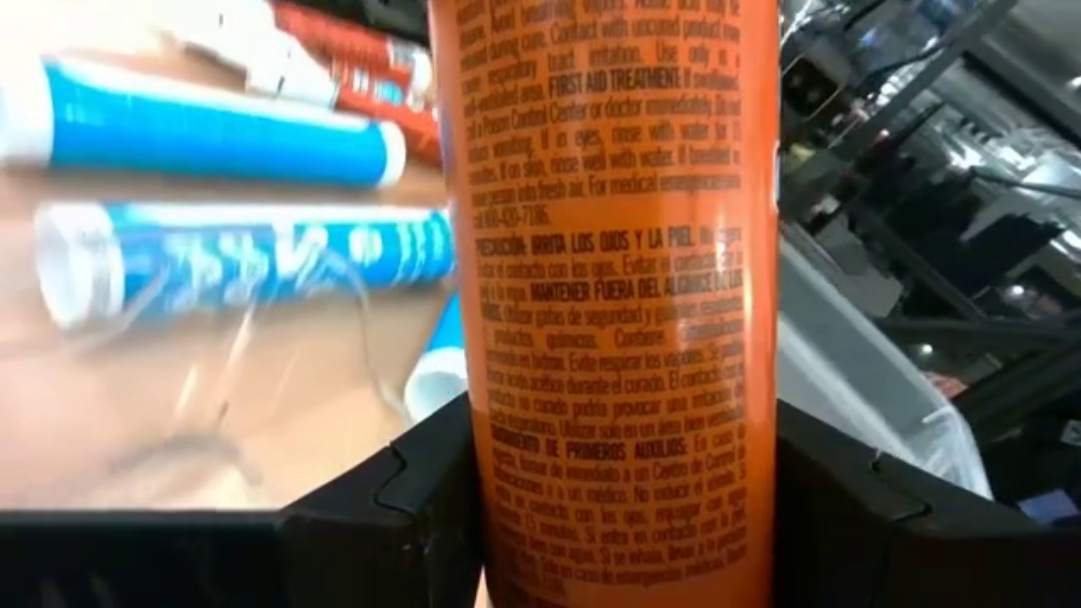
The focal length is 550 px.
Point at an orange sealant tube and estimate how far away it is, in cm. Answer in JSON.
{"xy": [610, 93], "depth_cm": 5.5}
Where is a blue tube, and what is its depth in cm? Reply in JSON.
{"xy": [98, 117], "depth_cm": 26.0}
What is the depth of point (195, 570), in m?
0.035
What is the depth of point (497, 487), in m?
0.072
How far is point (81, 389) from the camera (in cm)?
21.2
